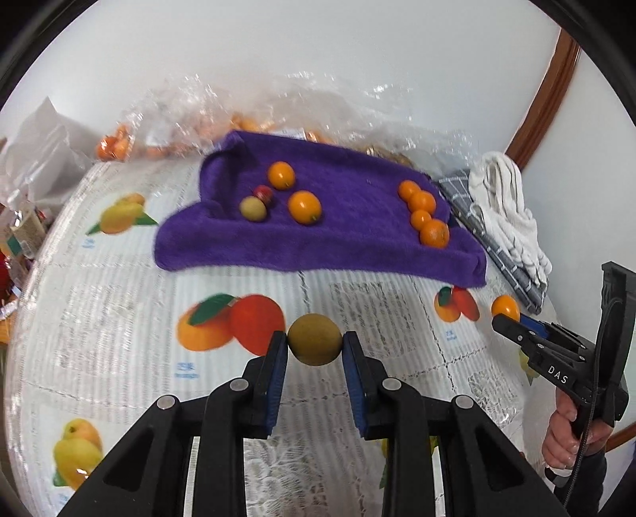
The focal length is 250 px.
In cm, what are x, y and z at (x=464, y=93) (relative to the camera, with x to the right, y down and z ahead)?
(33.8, -41.5, 35.8)

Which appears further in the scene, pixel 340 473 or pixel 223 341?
pixel 223 341

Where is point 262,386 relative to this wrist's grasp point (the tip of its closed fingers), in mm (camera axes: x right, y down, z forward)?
(-17, 2, -56)

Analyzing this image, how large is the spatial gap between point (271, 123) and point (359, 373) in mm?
360

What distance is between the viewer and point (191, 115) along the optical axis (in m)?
0.254

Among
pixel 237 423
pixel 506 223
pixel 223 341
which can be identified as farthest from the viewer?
pixel 506 223

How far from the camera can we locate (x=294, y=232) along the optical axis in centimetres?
19.6

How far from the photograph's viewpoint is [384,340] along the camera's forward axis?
0.659 ft

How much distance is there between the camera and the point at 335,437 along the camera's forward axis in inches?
5.56

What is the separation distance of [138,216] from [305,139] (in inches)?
10.30

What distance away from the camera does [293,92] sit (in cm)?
32.0

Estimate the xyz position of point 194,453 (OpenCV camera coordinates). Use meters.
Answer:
(-0.071, 0.103, 0.102)

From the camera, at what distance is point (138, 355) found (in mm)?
133

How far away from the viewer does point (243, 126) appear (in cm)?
30.4

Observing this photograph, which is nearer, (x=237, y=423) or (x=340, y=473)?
(x=237, y=423)

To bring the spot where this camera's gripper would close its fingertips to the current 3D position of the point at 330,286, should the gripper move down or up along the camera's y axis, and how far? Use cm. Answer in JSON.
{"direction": "up", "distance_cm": 2.6}

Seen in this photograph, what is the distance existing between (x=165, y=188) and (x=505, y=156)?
59.2cm

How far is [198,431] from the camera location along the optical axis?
6.2 centimetres

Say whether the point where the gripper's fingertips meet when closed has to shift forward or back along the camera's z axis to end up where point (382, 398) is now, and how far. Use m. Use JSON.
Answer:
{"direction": "back", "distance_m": 0.059}

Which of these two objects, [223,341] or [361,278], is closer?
[223,341]

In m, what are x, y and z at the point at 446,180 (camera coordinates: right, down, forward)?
(0.258, -0.189, 0.406)

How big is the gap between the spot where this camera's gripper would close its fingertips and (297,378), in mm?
50

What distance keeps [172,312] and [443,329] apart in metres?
0.252

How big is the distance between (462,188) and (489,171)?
88mm

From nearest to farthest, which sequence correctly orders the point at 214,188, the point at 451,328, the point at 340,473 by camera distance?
the point at 340,473 < the point at 214,188 < the point at 451,328

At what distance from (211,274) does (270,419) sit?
151 mm

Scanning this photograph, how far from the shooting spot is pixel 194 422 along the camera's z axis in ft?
0.201
